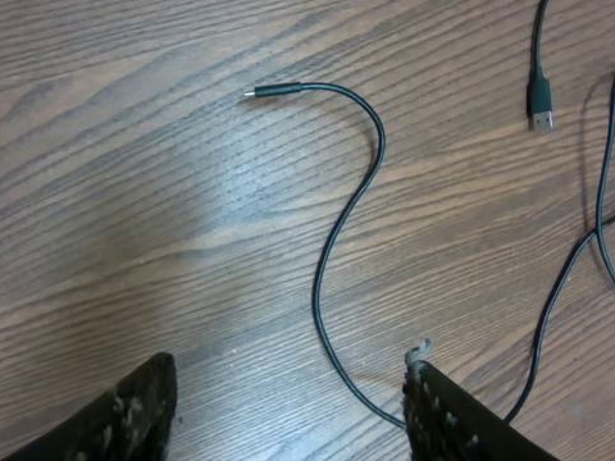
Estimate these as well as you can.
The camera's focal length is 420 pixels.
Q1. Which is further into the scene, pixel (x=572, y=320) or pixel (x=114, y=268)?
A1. Pixel (x=572, y=320)

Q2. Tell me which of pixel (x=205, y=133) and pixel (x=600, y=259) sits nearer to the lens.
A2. Pixel (x=205, y=133)

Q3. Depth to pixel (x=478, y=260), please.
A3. 33.5 cm

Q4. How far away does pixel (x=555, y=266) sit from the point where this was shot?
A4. 35.5 cm

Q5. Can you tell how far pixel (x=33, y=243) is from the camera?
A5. 25.2 cm

